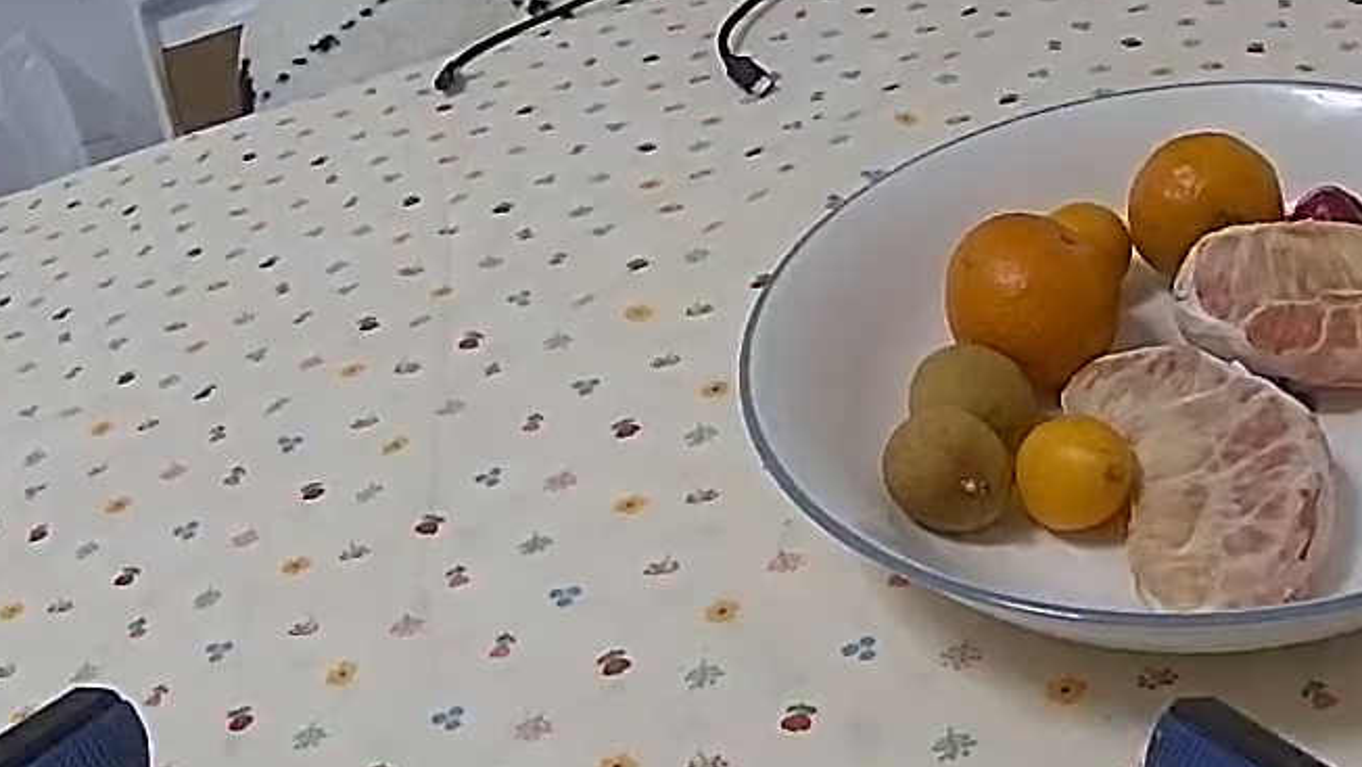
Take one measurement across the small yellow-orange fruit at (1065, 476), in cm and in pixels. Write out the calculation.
True size ≈ 2.6 cm
Edges: (1014, 476), (1141, 476)
Size in pixels = 1141 - 1014 = 127 px
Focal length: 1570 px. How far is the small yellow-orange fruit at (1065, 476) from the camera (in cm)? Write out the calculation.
Depth = focal length · true size / size in pixels = 1570 · 2.6 / 127 = 32.1 cm
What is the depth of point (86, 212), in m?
0.656
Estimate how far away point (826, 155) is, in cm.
50.5
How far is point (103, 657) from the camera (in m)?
0.376
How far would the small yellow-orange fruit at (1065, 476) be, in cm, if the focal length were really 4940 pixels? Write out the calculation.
Depth = focal length · true size / size in pixels = 4940 · 2.6 / 127 = 101.1 cm
